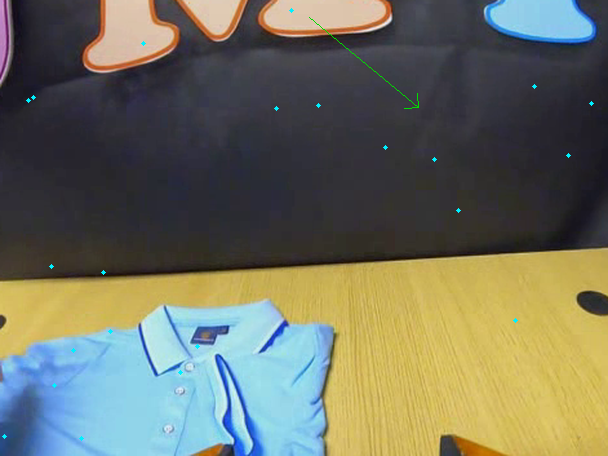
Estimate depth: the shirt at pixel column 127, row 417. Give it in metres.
0.329m

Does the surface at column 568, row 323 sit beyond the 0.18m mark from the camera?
yep

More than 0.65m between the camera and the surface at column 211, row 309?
nope

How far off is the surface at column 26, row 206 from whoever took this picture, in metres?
0.504m

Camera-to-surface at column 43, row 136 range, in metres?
0.456m

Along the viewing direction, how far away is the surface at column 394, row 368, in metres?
0.374m

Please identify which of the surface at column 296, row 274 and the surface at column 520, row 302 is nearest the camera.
the surface at column 520, row 302

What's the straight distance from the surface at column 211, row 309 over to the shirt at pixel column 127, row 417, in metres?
0.190m

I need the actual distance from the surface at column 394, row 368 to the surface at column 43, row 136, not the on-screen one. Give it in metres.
0.537m

